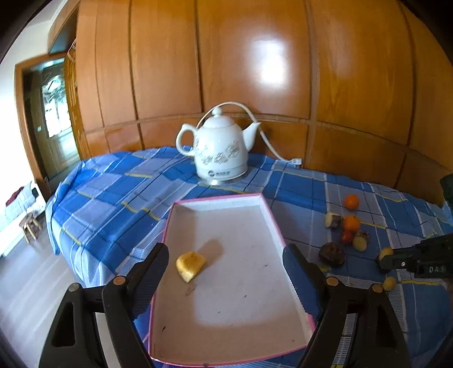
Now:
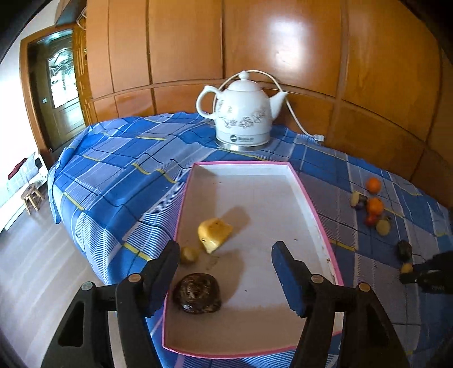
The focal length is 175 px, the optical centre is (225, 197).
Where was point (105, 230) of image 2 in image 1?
[100, 262]
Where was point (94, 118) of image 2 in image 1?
[87, 151]
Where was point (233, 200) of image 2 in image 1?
[209, 234]
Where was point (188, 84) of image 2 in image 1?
[170, 119]
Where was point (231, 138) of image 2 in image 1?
[209, 173]
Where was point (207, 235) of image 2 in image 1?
[183, 266]
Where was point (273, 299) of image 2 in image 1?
[241, 319]
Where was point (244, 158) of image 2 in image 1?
[221, 192]
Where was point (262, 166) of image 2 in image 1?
[236, 199]
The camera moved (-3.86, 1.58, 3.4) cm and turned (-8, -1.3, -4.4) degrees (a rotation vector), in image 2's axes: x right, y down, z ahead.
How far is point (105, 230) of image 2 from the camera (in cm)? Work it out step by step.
Same point in image 1: (100, 262)
Lens distortion: too large to triangulate
Estimated depth ≈ 21.3 cm
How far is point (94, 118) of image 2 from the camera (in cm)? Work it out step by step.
Same point in image 1: (87, 151)
Lens distortion: too large to triangulate
Estimated depth ≈ 99.3 cm
